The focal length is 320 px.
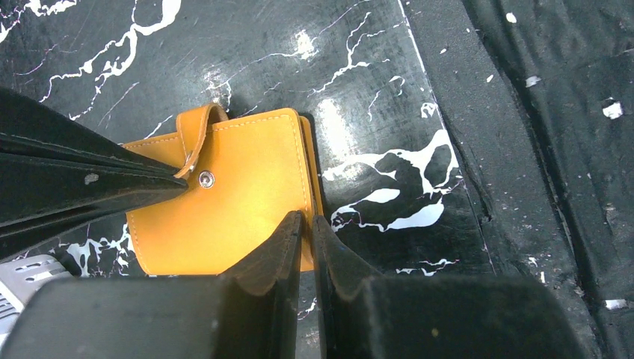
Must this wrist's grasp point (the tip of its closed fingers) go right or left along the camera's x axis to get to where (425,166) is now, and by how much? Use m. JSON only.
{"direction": "right", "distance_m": 0.053}

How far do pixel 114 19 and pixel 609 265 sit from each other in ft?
0.894

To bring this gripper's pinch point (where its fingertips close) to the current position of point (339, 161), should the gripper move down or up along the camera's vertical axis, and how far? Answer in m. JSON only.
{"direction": "up", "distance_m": 0.028}

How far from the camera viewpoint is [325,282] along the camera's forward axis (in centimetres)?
7.7

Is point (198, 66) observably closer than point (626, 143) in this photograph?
No

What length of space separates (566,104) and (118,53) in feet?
0.741

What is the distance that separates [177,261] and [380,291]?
161mm

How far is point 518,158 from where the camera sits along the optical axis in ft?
0.448

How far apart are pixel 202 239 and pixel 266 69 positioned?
91 millimetres

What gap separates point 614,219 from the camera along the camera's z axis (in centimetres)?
12.7

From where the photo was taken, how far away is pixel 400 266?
152 millimetres

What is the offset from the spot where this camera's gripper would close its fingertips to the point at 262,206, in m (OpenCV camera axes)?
(-0.021, -0.006, 0.004)

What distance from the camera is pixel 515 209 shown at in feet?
0.461

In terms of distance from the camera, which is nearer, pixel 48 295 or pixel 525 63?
pixel 48 295

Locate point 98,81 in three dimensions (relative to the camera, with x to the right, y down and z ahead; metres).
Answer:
(-0.129, -0.061, 0.193)

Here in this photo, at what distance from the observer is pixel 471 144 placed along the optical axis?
0.145 metres

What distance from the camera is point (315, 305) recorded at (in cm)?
16.9

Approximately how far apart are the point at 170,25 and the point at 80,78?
74 mm

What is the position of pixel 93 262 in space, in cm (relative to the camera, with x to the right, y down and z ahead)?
(-14.6, 5.4, 21.5)

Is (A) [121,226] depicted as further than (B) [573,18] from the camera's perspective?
Yes

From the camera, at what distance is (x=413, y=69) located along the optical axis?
13.9 cm

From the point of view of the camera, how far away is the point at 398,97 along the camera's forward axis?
143 mm

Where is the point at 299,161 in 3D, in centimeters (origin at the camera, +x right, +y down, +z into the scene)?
(-0.5, -1.0, 14.6)

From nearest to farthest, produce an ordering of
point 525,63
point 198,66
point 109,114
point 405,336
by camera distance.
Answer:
point 405,336, point 525,63, point 198,66, point 109,114

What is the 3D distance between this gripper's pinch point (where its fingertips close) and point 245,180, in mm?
34

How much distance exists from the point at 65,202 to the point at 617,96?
202 mm

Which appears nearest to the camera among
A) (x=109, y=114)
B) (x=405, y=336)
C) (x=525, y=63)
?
(x=405, y=336)
